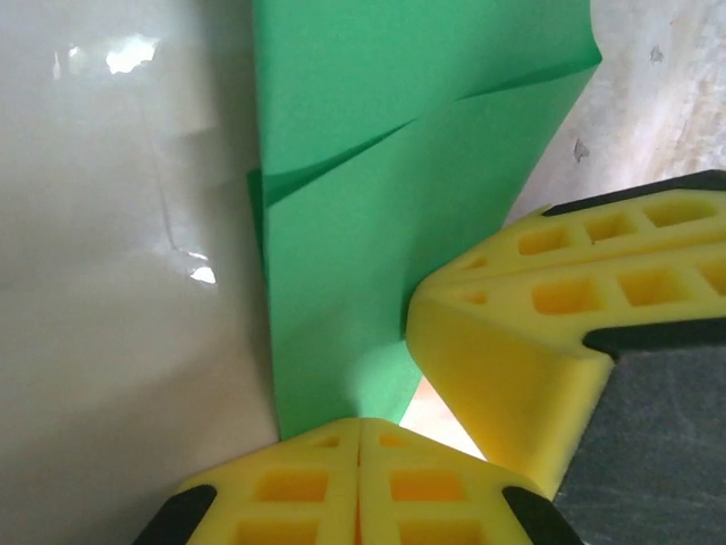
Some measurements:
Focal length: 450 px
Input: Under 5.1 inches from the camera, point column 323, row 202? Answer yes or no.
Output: yes
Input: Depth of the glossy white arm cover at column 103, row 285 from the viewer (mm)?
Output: 50 millimetres from the camera.
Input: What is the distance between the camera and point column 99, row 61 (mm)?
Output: About 43 millimetres.
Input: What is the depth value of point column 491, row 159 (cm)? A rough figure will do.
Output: 9 centimetres, roughly.
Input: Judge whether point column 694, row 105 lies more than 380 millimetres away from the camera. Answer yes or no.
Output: no
